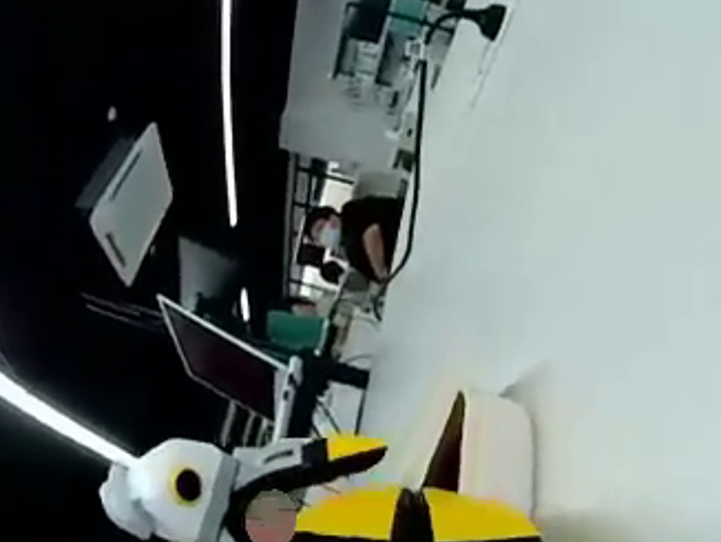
Seen from the camera, which is farther off, pixel (339,507) or pixel (40,383)?
pixel (40,383)
Depth estimate for pixel (93,200), please. [meters] Number only.
2.74
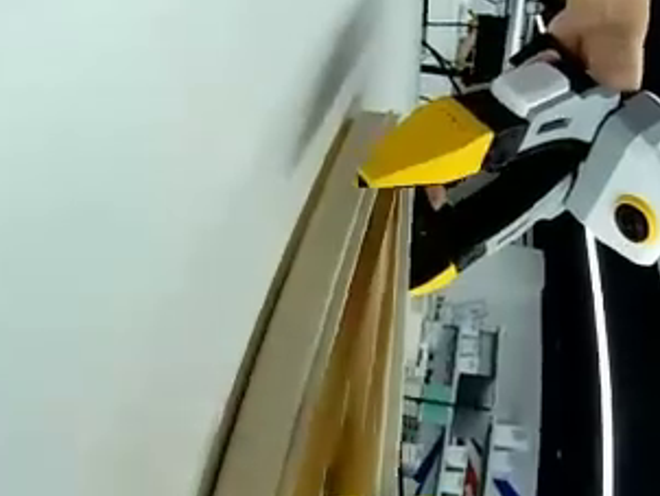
Seen from the camera, which is farther off, pixel (512,383) or pixel (267,341)?
pixel (512,383)
Depth estimate for pixel (634,92), please. [meters] Number only.
0.20
